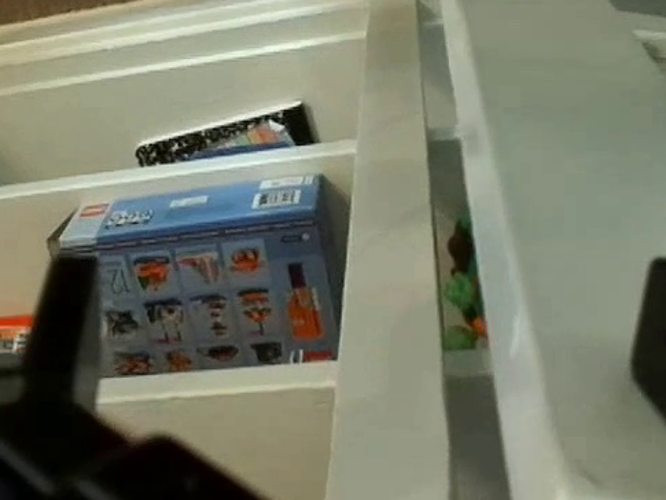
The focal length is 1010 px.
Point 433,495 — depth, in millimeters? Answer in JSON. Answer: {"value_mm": 369}
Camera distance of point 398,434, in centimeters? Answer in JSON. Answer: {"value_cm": 40.1}
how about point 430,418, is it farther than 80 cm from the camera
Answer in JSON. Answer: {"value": false}
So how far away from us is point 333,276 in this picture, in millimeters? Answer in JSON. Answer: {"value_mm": 727}
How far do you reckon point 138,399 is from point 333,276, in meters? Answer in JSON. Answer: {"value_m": 0.255}
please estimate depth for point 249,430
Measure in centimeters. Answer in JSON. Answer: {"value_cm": 50.1}
